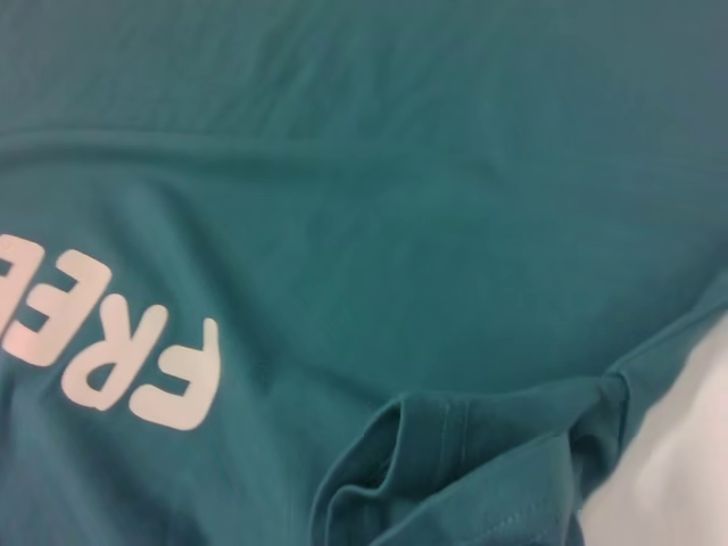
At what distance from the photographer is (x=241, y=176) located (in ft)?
1.065

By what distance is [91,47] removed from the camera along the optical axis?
39.5 cm

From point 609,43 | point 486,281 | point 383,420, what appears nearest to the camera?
point 383,420

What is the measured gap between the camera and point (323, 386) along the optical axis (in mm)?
266

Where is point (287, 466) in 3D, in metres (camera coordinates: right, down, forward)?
(-0.030, 0.069, 0.252)

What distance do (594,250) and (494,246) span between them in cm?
3.8

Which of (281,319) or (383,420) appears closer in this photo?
(383,420)

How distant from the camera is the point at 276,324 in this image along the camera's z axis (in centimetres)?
28.3

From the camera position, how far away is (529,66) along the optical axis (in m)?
0.320

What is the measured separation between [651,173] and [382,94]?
12.7 cm

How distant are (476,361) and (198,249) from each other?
134 mm

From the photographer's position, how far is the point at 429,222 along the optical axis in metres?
0.291

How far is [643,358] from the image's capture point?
24.2 centimetres

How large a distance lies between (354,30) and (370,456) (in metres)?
0.222

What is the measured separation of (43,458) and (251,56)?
0.714 ft

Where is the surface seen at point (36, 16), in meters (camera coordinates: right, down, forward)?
(-0.201, -0.157, 0.420)

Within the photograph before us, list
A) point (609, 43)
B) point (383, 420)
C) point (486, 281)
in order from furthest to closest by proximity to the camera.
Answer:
point (609, 43)
point (486, 281)
point (383, 420)

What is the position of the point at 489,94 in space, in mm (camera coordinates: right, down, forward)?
(55, -83, 316)

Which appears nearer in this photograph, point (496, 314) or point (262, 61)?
point (496, 314)

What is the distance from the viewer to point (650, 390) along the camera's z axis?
0.777 ft

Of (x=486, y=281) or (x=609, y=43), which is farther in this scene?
(x=609, y=43)

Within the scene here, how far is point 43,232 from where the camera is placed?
33.4 centimetres
